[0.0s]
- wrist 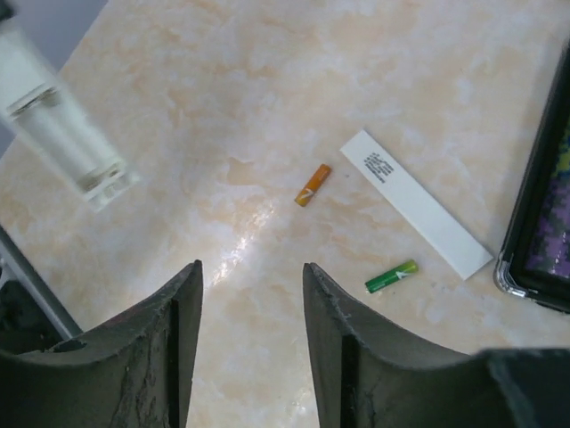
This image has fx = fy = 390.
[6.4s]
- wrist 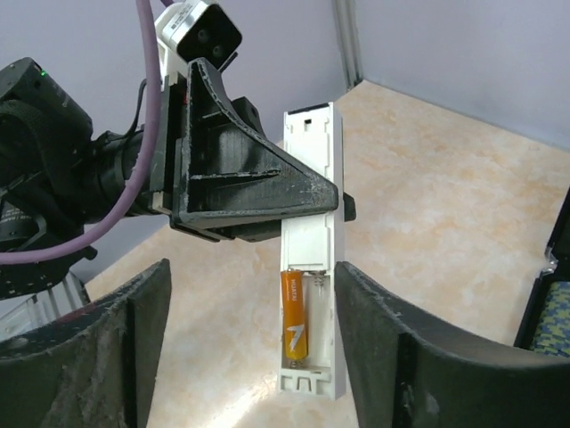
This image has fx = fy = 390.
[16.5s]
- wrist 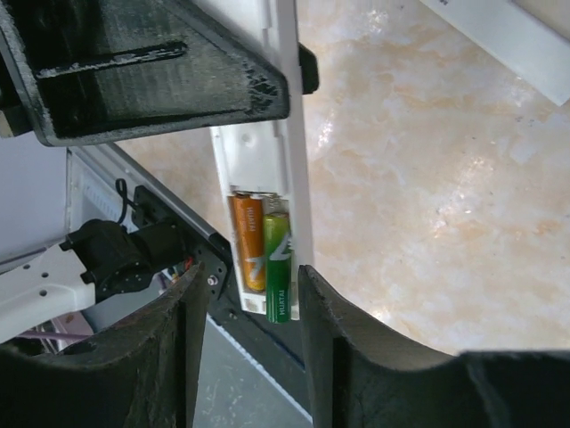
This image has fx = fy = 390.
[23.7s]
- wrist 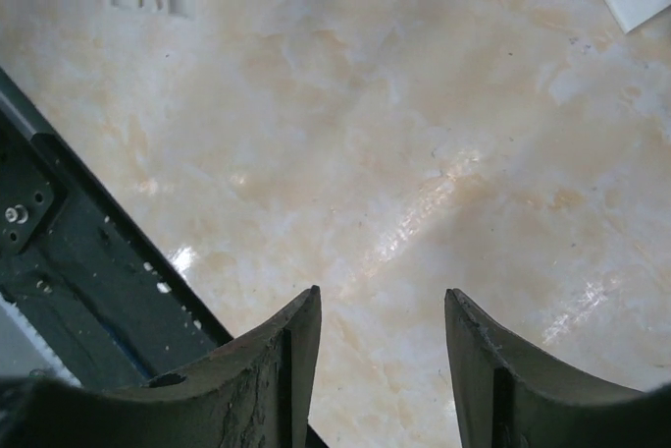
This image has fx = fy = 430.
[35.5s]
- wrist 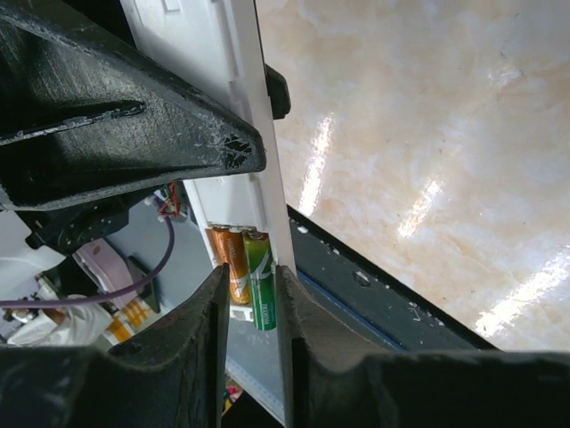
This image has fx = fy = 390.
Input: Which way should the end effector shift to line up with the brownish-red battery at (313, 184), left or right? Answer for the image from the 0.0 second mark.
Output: right
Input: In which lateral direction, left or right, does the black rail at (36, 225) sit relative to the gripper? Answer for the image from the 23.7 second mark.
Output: left
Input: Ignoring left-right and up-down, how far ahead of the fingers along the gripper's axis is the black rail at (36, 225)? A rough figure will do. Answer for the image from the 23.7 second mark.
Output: roughly 5 inches
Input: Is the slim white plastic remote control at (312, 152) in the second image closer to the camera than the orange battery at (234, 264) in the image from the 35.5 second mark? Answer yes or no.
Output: no
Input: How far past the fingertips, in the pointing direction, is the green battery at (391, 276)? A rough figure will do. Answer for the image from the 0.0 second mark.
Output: roughly 3 inches
